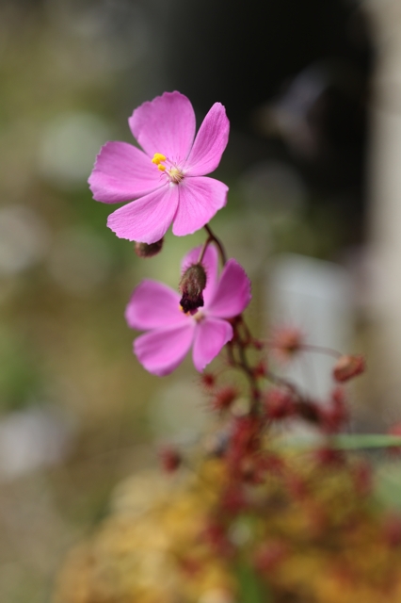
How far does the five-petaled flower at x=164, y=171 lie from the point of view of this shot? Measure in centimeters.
14.2 cm
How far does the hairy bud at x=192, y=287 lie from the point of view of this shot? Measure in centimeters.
13.4 cm
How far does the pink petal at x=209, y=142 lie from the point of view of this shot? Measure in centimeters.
13.1 cm
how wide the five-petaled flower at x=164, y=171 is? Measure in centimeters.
2.6 cm
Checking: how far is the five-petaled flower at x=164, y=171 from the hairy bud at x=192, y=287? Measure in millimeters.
21 mm
